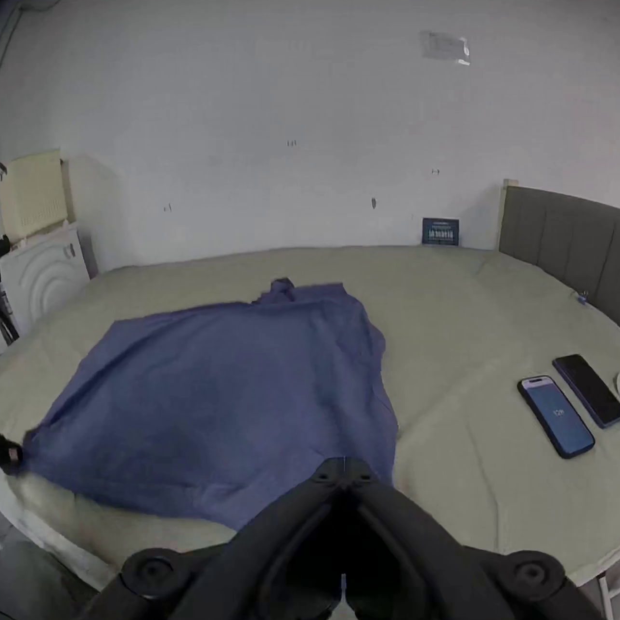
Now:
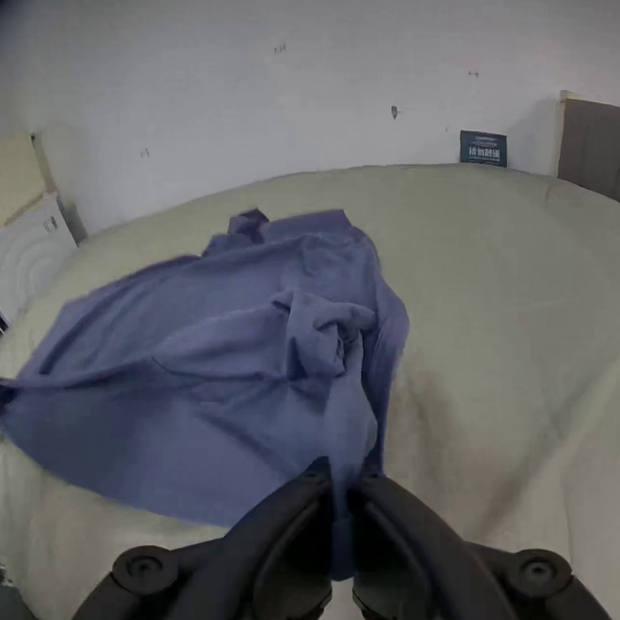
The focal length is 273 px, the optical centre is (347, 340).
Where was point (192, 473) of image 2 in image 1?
[284, 405]
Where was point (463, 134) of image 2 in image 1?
[425, 220]
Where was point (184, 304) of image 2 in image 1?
[254, 331]
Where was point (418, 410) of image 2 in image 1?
[391, 376]
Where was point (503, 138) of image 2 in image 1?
[456, 222]
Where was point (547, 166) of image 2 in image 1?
[491, 242]
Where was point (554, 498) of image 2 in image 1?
[458, 408]
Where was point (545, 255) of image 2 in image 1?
[465, 310]
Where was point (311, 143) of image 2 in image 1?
[308, 223]
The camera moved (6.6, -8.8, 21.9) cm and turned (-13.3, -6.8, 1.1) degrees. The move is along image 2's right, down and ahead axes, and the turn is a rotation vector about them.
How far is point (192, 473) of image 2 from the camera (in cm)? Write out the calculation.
Match in image 1: (284, 405)
Lens distortion: too large to triangulate
Estimated depth ≈ 15.5 cm
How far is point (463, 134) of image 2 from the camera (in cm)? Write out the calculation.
Match in image 1: (425, 220)
Lens distortion: too large to triangulate
Estimated depth ≈ 69.7 cm
